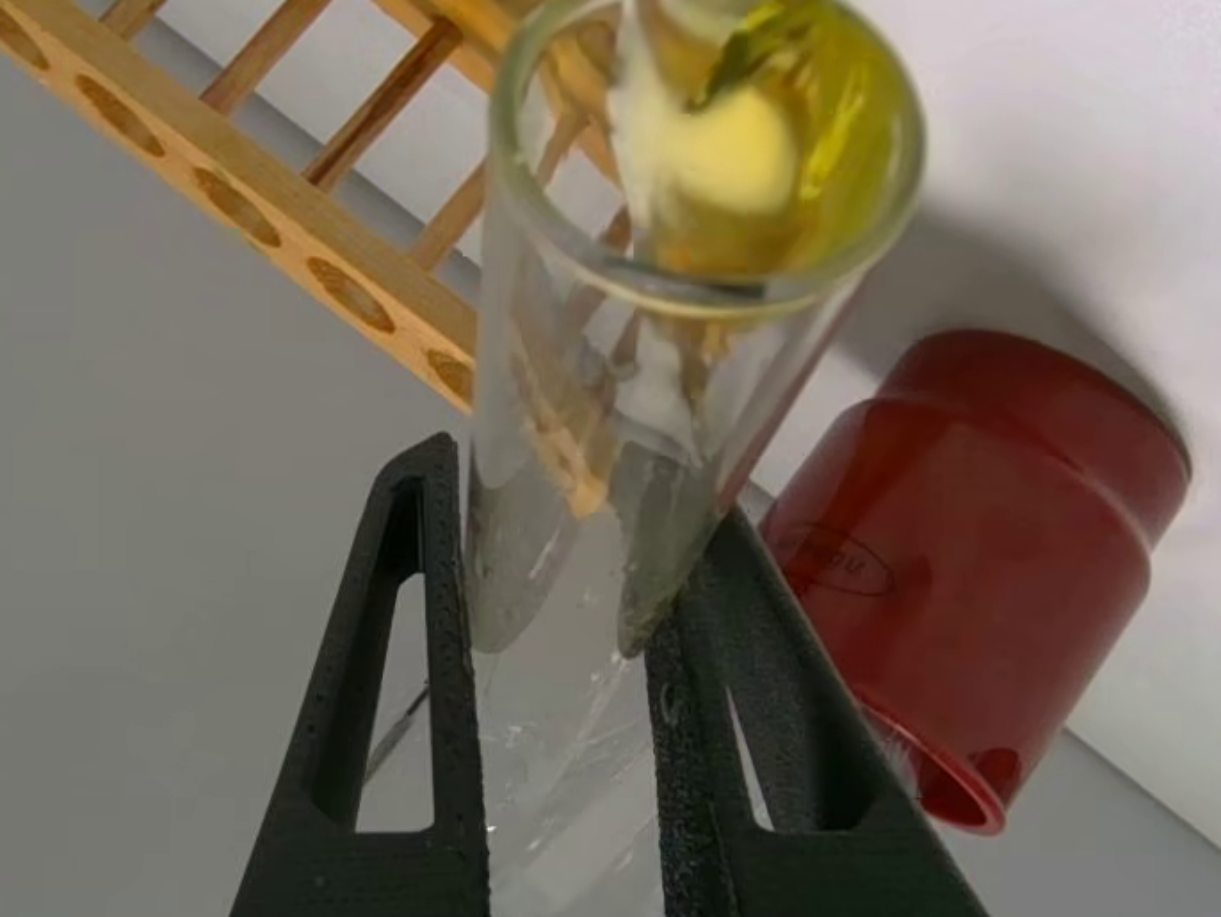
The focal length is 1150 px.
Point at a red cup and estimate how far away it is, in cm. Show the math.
Location: (981, 503)
Opposite edges: (805, 465), (1107, 650)
Size in pixels = √((1107 - 805)² + (650 - 465)²) = 354 px
Physical size ≈ 7.4 cm
Distance = focal length · physical size / size in pixels = 1150 · 7.4 / 354 = 24.0 cm
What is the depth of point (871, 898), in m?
0.078
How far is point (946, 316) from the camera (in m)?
0.265
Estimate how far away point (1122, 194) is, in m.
0.199
